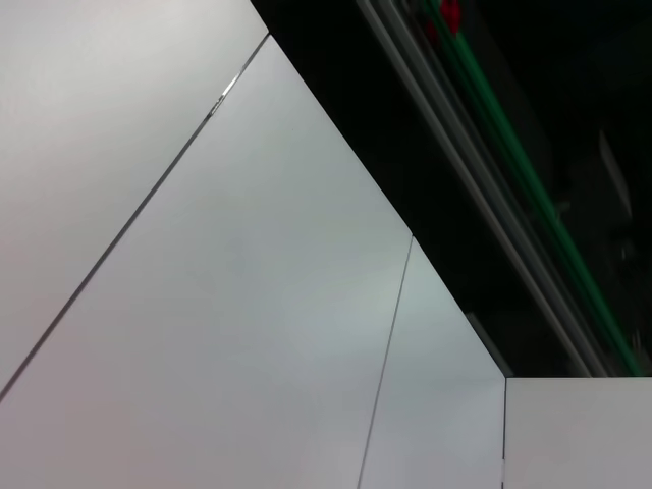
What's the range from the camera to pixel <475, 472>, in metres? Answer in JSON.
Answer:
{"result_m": 0.878}
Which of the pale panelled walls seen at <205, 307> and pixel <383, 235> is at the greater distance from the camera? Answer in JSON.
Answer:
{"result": "pixel <383, 235>"}
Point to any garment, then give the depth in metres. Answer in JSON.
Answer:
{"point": null, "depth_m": null}
